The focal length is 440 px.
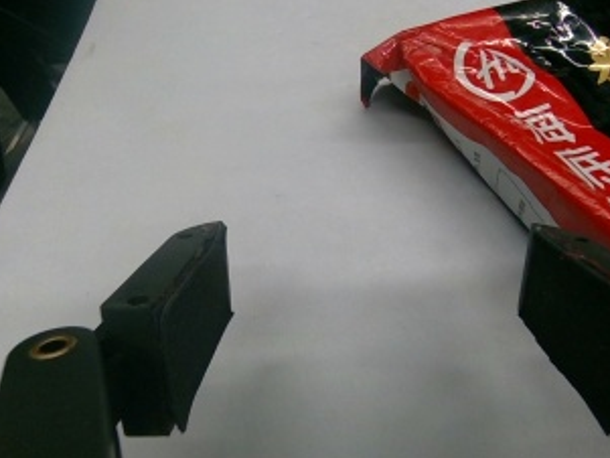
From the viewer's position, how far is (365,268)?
0.135 metres

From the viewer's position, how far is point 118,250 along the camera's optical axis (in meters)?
0.147

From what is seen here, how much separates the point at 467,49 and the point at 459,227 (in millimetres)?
61

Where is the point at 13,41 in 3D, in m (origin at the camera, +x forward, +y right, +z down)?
(1.094, -0.698, -0.450)

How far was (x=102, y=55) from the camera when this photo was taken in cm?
22.1

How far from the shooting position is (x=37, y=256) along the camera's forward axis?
0.484ft

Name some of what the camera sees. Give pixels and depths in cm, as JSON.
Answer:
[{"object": "red packet", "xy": [602, 114], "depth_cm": 13.4}]

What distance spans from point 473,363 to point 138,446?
8.6 cm

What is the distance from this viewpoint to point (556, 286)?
73 millimetres

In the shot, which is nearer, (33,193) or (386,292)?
(386,292)

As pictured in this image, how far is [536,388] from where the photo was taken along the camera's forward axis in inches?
4.31

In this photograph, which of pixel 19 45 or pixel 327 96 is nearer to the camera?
pixel 327 96

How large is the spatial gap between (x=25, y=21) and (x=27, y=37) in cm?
3.7

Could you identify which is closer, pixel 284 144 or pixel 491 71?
pixel 491 71

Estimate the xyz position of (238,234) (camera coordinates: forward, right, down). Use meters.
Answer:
(0.147, -0.022, 0.002)

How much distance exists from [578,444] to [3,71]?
133.9cm

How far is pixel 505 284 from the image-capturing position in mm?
128

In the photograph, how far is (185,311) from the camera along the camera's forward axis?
0.256 feet
